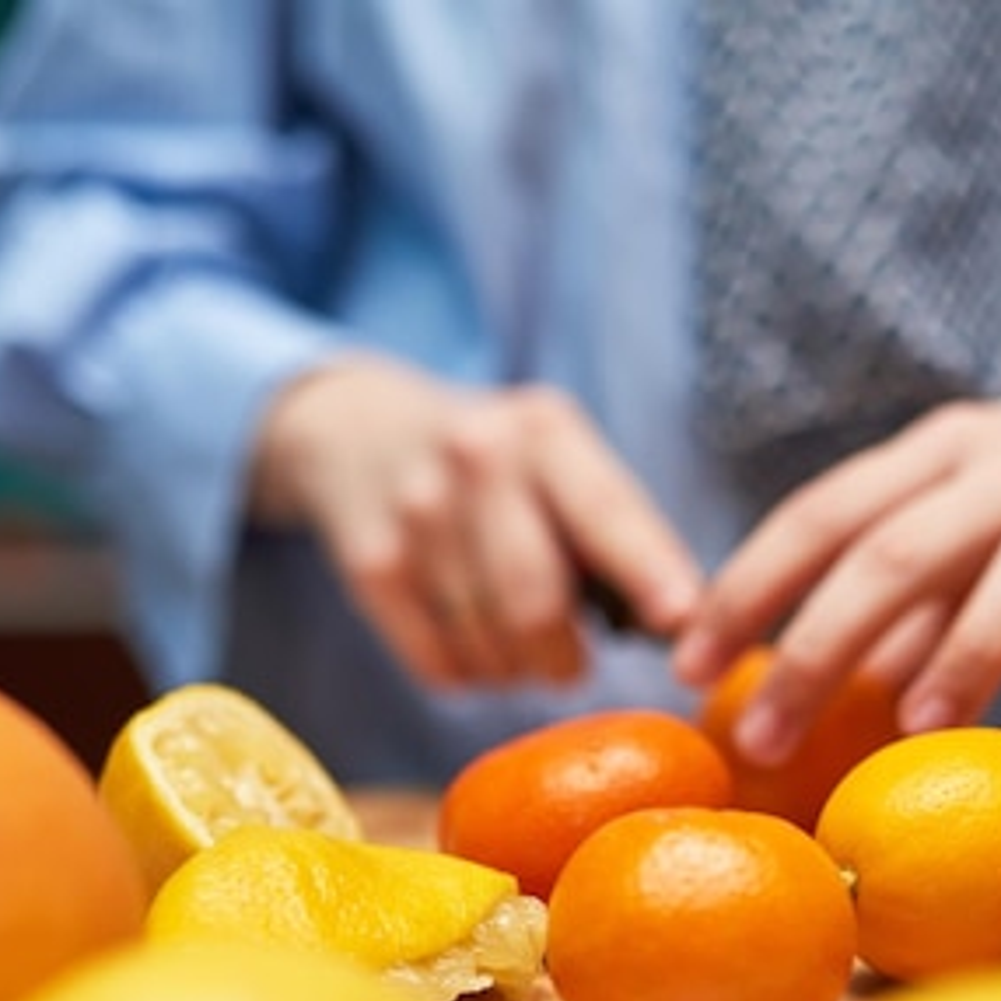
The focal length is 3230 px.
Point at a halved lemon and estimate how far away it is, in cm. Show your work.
Location: (362, 911)
Edge pixels: (169, 876), (544, 943)
Span in pixels = sqrt((544 - 169)^2 + (943 - 876)^2) = 381 px
True span: about 7.2 cm
Distance from the camera = focal length * true span / span in pixels = 3230 * 7.2 / 381 = 61.0 cm
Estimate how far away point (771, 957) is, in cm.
57.2
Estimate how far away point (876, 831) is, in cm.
62.2
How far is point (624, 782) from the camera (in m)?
0.668
